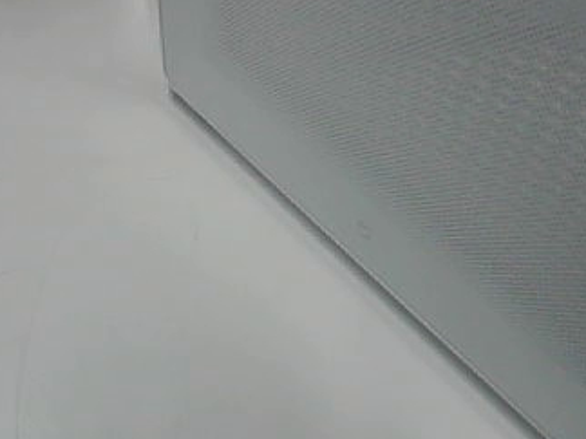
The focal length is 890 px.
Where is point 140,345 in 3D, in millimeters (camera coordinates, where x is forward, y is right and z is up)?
(431, -75, -62)

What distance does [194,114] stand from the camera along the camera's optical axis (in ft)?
1.783

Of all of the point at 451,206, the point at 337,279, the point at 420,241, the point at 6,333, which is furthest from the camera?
the point at 337,279

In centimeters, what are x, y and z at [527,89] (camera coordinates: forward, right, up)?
(30.8, 7.9, 4.4)

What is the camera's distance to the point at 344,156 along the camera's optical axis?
0.422 meters

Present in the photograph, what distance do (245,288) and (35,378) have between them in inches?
4.46

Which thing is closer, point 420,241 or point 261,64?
point 420,241

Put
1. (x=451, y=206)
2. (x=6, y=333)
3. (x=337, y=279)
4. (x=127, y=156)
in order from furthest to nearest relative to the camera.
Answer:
(x=127, y=156) > (x=337, y=279) > (x=6, y=333) > (x=451, y=206)

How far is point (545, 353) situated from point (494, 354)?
0.116 ft

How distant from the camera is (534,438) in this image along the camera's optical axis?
0.411 metres

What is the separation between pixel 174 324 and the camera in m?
0.440

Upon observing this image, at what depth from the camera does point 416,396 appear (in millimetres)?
421

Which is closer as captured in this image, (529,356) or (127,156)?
(529,356)

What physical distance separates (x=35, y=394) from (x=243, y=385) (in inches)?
3.83

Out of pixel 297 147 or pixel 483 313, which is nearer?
pixel 483 313

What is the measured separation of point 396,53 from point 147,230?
7.34 inches

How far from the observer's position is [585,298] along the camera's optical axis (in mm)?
333

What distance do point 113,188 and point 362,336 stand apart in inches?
6.52

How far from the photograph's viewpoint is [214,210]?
0.492 meters

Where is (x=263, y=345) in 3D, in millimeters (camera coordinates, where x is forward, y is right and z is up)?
(435, -15, -62)

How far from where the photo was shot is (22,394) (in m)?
0.409

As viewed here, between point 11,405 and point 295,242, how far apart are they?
0.550 ft

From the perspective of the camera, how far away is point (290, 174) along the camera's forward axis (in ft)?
1.557
